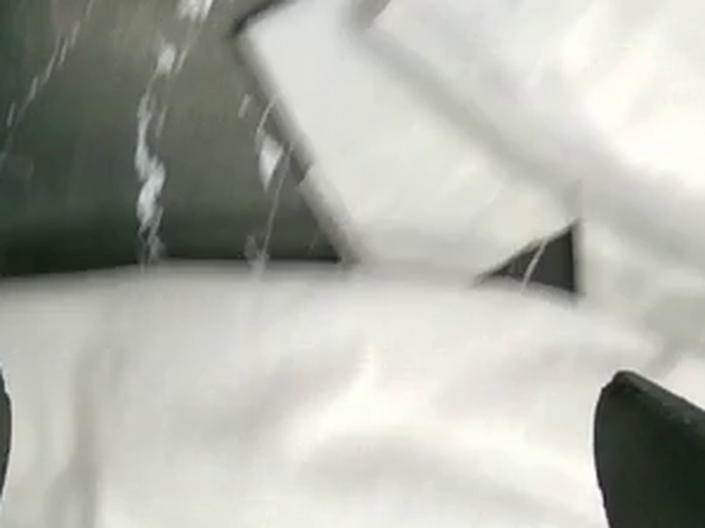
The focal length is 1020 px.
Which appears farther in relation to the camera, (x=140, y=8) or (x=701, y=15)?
(x=701, y=15)

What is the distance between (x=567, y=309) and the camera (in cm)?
34.5

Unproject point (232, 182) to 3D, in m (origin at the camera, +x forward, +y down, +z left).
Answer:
(0.325, -0.026, 0.039)

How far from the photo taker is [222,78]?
0.32 metres

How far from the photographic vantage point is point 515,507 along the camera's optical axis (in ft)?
1.04

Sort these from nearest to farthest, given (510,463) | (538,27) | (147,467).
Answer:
(147,467) → (510,463) → (538,27)

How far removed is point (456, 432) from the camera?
318 mm

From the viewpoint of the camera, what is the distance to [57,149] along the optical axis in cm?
30.5

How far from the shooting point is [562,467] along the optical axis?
327 millimetres

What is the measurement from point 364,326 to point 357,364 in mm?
12

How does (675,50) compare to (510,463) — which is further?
(675,50)

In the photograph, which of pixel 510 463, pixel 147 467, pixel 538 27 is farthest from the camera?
pixel 538 27

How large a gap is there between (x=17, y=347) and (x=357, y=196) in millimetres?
118

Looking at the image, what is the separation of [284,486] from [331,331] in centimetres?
4.9

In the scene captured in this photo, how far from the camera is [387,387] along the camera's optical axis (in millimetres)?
313

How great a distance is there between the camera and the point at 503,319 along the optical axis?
0.33 m

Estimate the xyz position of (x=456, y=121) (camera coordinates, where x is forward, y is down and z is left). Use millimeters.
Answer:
(345, -48, -34)

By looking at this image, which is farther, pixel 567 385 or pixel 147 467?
pixel 567 385

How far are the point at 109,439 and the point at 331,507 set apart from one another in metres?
0.07

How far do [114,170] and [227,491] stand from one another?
4.06 inches

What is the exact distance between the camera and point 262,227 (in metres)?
0.33

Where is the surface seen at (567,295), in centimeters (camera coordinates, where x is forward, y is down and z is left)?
(37.5, 1.2, -7.8)

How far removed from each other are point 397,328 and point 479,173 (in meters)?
0.07
